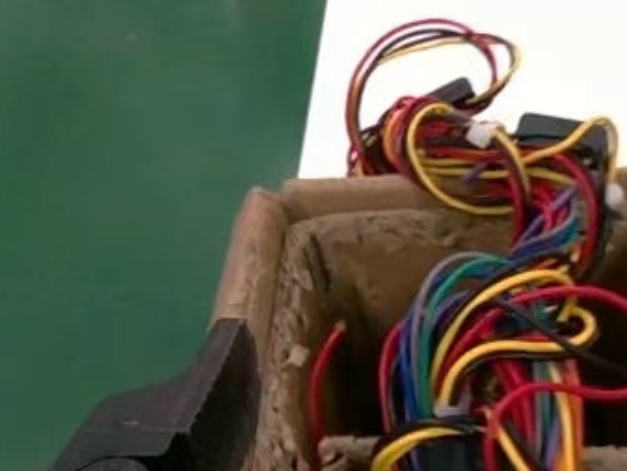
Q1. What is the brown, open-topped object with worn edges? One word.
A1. Box

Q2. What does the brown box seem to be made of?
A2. Worn cardboard

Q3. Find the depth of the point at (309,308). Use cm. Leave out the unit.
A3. 22

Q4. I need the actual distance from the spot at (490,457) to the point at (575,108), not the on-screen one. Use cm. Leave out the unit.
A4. 54

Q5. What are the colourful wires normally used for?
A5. They carry electrical power or signals between components.

